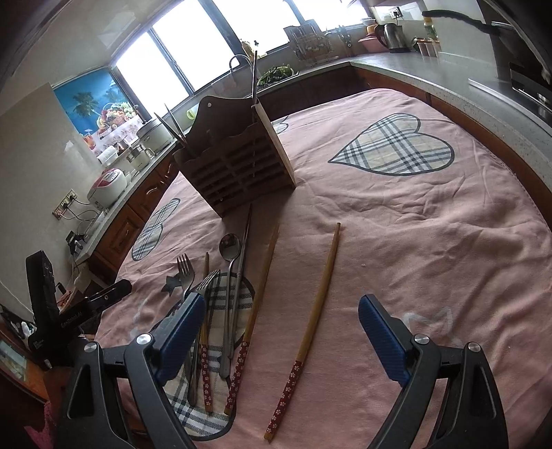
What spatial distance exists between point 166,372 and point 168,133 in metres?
2.06

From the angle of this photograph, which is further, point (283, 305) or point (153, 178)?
point (153, 178)

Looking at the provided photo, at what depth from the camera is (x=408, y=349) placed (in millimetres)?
63

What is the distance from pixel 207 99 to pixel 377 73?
2.509ft

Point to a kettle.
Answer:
[393, 35]

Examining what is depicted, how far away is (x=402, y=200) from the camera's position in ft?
0.67

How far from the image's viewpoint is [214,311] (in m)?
0.23

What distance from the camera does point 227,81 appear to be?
151.0 cm

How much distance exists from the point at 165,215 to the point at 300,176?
1.257 feet

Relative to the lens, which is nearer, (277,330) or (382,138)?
(277,330)

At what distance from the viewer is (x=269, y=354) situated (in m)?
0.17

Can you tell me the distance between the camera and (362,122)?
377mm

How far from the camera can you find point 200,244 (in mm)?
334

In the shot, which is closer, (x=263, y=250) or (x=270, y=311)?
(x=270, y=311)

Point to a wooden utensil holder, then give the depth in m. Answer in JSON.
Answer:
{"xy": [238, 162], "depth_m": 0.289}

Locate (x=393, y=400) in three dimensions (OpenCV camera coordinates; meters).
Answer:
(0.079, 0.115, 0.100)

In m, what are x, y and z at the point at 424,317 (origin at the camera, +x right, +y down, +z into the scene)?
(0.109, 0.061, 0.125)

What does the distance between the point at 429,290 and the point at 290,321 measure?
12.5 centimetres

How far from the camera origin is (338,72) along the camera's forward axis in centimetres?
99.2

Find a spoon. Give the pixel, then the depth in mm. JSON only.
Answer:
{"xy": [230, 249], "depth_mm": 270}
